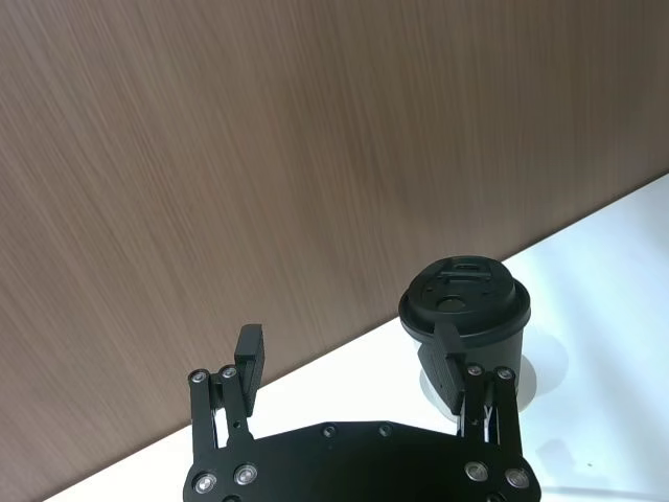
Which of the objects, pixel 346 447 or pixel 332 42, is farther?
pixel 332 42

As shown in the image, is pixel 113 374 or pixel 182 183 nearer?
pixel 182 183

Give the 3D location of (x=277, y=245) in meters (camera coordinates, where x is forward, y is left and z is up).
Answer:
(0.381, 0.052, 0.007)

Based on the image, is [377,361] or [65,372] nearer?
[65,372]

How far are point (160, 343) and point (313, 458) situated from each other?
11.04 inches

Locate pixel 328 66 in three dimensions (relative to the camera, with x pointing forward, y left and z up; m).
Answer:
(0.351, 0.004, 0.160)

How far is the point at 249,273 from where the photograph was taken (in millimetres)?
378

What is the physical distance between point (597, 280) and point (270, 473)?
426 millimetres

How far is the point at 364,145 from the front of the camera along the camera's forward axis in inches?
15.28

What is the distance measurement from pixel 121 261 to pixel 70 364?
0.097m

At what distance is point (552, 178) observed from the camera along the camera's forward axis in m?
0.507

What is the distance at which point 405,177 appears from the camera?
41.8 centimetres

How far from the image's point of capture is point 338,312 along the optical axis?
431 millimetres

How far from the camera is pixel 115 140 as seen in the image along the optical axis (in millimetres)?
303

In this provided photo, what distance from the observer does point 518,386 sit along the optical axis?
331mm

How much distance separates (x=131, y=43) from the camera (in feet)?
0.948

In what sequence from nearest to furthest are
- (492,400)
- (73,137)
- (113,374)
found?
(492,400) → (73,137) → (113,374)

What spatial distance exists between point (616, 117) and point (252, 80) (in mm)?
471

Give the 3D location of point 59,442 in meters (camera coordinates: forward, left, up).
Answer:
(0.353, 0.238, -0.164)

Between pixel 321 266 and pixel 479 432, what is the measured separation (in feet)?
0.910

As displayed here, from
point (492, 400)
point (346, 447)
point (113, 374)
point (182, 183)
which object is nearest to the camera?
point (346, 447)

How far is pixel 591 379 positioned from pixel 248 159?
1.078 feet

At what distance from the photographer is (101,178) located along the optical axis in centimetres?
30.7
